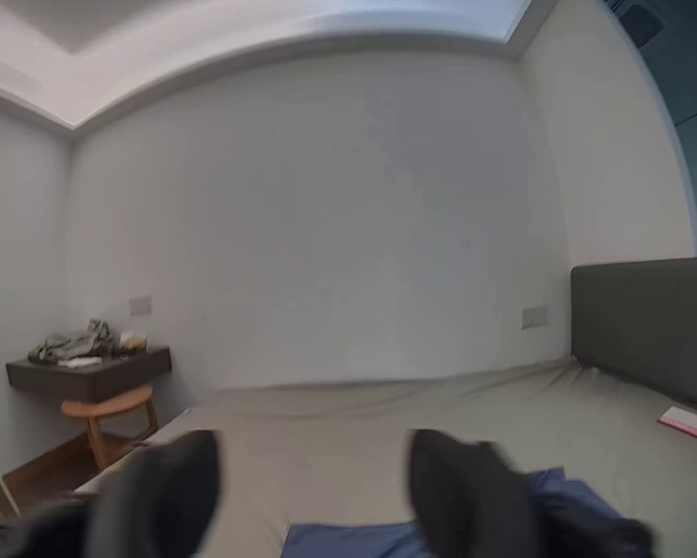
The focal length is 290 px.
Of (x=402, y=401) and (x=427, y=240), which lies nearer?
(x=402, y=401)

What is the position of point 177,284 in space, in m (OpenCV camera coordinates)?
(-0.930, 0.015, 1.415)

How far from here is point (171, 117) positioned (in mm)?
1443

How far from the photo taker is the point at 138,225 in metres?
1.424

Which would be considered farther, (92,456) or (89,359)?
(92,456)

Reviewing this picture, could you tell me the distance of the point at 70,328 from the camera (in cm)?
140.2

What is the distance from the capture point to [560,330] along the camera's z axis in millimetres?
1375

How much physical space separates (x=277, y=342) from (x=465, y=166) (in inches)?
52.70

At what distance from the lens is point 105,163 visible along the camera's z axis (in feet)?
4.712

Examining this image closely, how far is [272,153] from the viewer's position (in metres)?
1.429

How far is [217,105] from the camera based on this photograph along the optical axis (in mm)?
1441

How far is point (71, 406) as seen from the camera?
29.46 inches

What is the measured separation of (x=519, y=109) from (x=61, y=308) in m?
3.270

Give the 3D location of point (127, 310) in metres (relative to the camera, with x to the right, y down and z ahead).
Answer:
(-1.324, 0.163, 1.411)

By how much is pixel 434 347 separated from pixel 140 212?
1.827 meters

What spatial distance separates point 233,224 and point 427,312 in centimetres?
107.7

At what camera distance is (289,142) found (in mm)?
1429

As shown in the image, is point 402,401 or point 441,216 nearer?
point 402,401

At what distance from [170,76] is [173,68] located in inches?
4.32

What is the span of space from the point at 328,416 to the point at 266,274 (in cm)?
75.0

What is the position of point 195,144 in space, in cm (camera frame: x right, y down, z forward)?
(-86.0, -81.1, 143.6)
